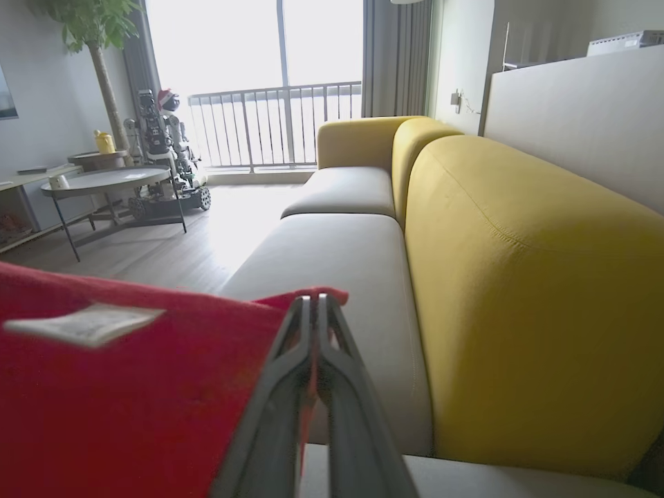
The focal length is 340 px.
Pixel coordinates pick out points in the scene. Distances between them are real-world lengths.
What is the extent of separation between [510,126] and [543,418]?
106.7 cm

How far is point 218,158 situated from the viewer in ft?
13.247

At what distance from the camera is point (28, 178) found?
84.83 inches

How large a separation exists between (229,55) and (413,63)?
74.23 inches

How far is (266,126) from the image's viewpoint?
3.884m

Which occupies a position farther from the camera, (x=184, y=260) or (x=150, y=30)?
(x=150, y=30)

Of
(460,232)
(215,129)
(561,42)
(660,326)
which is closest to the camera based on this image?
(660,326)

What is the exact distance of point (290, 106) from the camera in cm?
378.9

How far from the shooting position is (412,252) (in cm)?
120.0

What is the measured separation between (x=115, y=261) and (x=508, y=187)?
2243 mm

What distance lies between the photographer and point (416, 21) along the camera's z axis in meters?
3.139

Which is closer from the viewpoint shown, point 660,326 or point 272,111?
point 660,326

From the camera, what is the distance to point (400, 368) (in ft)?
2.164

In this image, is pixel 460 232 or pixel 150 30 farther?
pixel 150 30

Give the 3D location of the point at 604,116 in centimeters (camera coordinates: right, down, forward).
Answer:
(54.2, -26.3, 71.9)

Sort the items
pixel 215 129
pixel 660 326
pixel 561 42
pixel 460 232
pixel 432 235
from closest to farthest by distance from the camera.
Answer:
1. pixel 660 326
2. pixel 460 232
3. pixel 432 235
4. pixel 561 42
5. pixel 215 129

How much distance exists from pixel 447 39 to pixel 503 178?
2201 millimetres

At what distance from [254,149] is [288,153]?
15.62 inches

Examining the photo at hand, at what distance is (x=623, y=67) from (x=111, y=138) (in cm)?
330.9

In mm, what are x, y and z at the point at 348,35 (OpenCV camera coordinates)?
(151, -2075, 3484)

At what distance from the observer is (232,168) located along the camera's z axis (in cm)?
404.4

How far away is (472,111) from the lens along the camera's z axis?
5.653 feet

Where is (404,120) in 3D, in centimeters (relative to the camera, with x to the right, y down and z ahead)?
(53.6, -95.5, 265.5)
